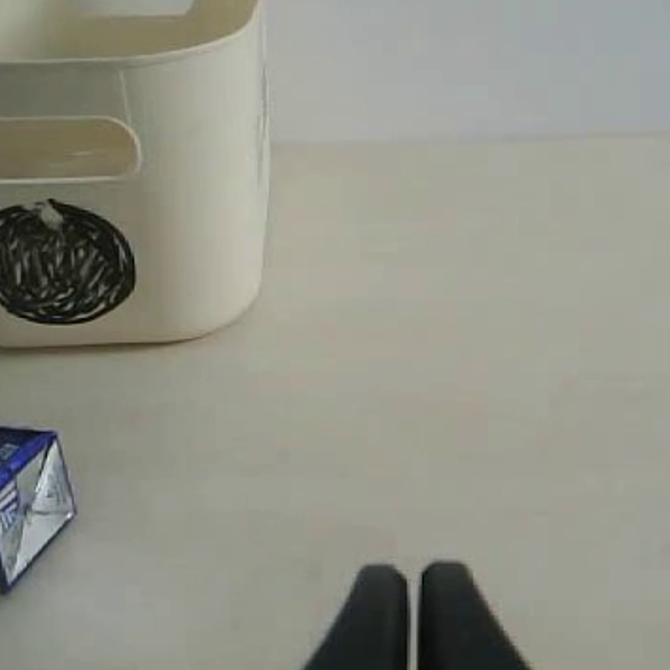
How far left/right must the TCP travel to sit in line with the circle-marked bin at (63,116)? 14.2 cm left.
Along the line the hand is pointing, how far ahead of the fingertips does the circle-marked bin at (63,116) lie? 29.3 cm.
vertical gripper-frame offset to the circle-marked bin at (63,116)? 3.9 cm up.
